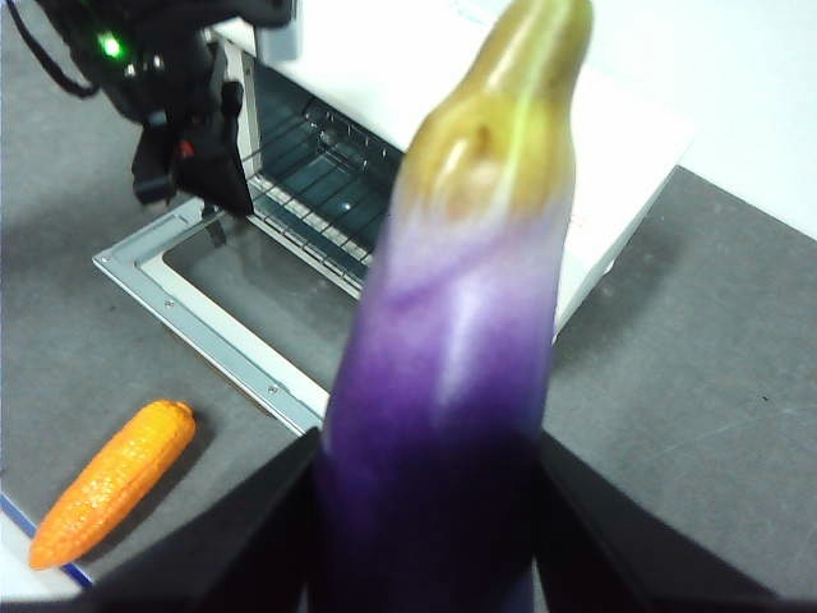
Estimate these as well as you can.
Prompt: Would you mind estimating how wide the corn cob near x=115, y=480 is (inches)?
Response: 1.8 in.

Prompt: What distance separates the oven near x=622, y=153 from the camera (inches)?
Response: 17.3 in.

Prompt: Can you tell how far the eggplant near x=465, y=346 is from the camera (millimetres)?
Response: 86 mm.

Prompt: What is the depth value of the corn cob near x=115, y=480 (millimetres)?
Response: 397 mm.

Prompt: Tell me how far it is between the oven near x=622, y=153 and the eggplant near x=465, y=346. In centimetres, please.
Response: 40.3 cm.

